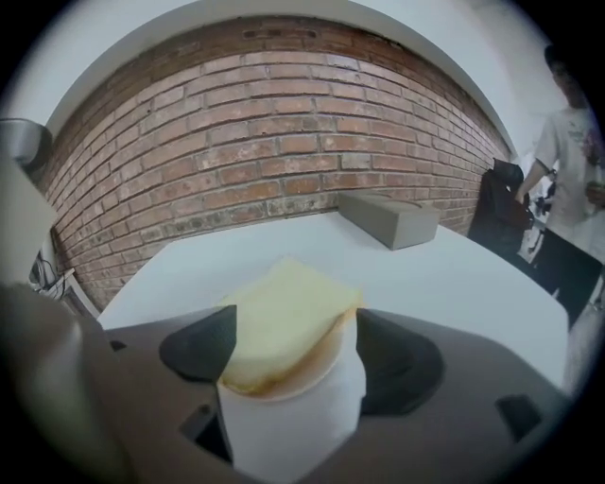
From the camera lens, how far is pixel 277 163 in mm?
362

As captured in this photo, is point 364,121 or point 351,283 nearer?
point 351,283

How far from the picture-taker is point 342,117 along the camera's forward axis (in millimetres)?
331

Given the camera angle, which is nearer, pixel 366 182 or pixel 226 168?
pixel 226 168

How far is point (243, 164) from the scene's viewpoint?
34.6 centimetres

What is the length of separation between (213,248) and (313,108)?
457 millimetres

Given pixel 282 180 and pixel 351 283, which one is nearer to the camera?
pixel 351 283

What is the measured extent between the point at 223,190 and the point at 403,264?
1.477ft

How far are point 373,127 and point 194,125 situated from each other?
0.53 metres

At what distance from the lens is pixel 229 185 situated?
36.2 cm

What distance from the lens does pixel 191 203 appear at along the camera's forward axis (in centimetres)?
35.7

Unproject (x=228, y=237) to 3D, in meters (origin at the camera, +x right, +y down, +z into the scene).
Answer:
(-0.191, -0.009, 0.360)

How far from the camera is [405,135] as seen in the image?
0.38 metres

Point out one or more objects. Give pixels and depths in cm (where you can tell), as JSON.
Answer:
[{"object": "bread", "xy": [283, 318]}, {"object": "brick wall", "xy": [283, 142], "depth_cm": 34.0}]

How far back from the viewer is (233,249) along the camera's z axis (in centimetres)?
29.9

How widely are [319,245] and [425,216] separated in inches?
7.97

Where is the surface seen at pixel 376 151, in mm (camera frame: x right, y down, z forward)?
(253, -294, 390)

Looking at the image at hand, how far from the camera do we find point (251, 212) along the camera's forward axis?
40.8 cm
